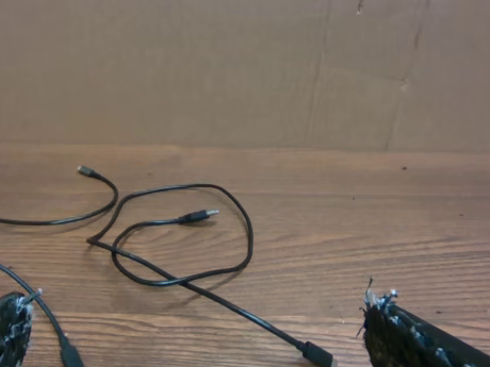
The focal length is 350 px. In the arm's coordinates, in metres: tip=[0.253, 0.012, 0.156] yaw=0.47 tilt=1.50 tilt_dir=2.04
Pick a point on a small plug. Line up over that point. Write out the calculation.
Small plug: at (203, 214)
Where the gripper would land: below the picture
Gap right in the picture ≈ 0.002 m
Gap up in the picture ≈ 0.284 m
Picture right, in the arm's axes = (cos(yaw), sin(yaw)) = (cos(0.47), sin(0.47)) = (0.892, 0.453)
Picture up, in the arm's axes = (-sin(yaw), cos(yaw)) = (-0.453, 0.892)
Move = gap right × picture right + gap up × picture up = 0.002 × (0.892, 0.453) + 0.284 × (-0.453, 0.892) = (-0.127, 0.254) m
New position = tip + move = (0.253, 0.012) + (-0.127, 0.254) = (0.126, 0.266) m
Length of the move = √((-0.127)² + 0.254²) = 0.284 m
Lined up before the move (within 0.02 m)? 0.284 ≥ 0.02, so no
